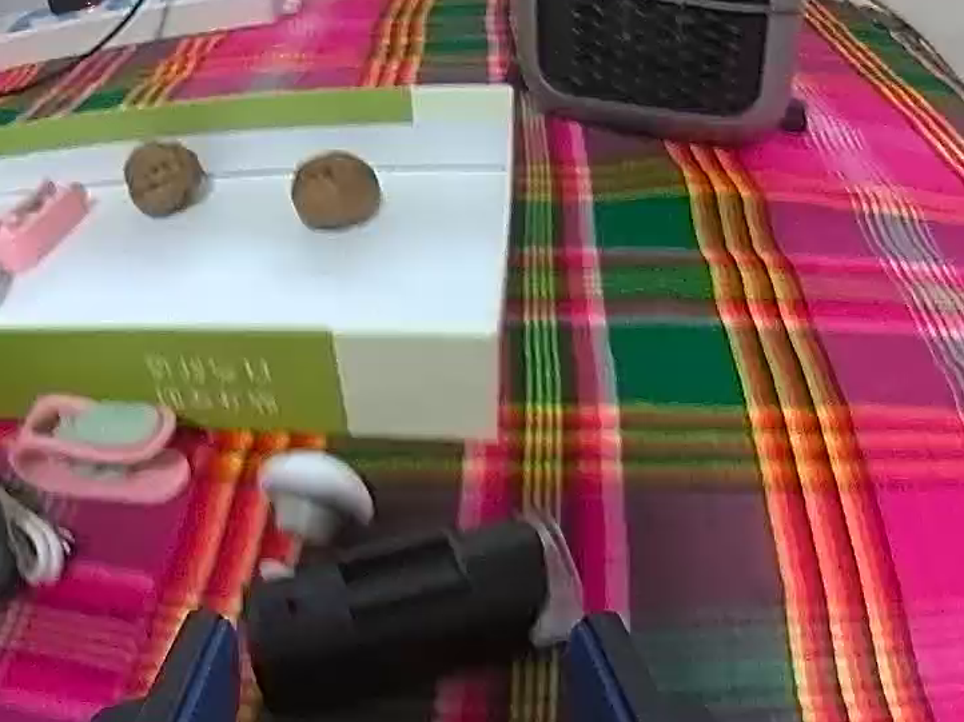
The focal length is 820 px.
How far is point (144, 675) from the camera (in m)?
0.167
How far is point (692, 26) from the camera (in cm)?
27.4
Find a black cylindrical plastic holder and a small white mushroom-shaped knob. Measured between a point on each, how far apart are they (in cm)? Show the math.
Black cylindrical plastic holder: pixel (401, 619), depth ≈ 15.1 cm
Small white mushroom-shaped knob: pixel (314, 497), depth ≈ 17.5 cm
Difference in the image plane ≈ 2.8 cm
Depth difference = 17.5 - 15.1 = 2.4 cm
Distance = sqrt(difference in the image plane^2 + depth difference^2) = sqrt(2.8^2 + 2.4^2) = 3.7 cm
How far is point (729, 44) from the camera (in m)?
0.272
